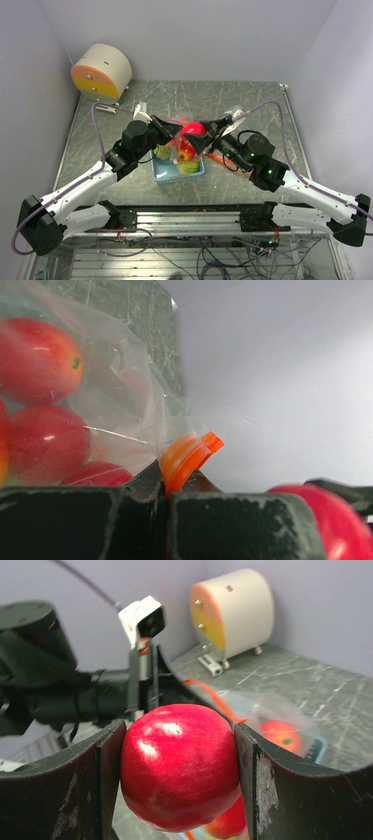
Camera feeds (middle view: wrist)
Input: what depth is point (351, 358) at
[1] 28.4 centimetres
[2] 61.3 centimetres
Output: [2]
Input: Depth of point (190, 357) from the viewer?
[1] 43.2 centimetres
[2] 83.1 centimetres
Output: [2]
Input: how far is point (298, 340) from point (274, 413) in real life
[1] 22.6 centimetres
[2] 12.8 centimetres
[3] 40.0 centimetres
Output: [1]
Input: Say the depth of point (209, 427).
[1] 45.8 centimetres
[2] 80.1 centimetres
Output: [2]
